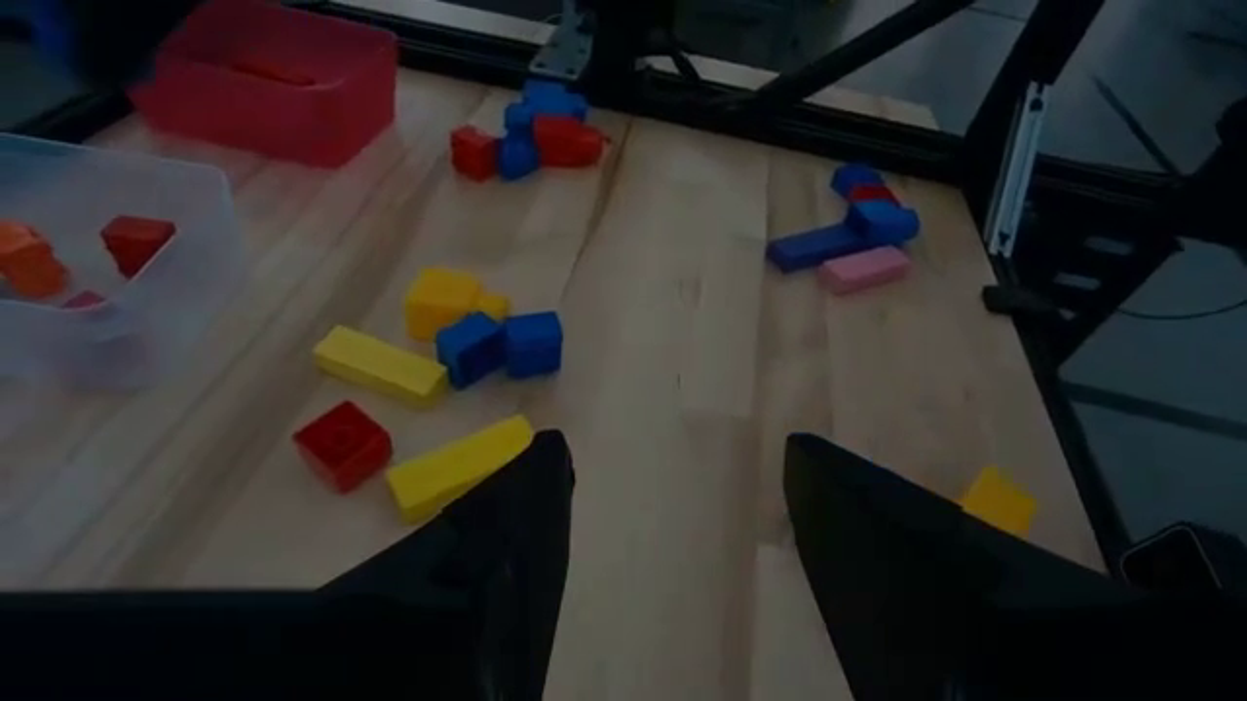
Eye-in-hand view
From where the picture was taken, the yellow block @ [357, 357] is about 35.1 cm away.
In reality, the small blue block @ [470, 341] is 3.5 cm wide.
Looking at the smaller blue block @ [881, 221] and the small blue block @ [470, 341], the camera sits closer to the small blue block.
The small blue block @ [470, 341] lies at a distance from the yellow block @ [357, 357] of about 6.5 cm.
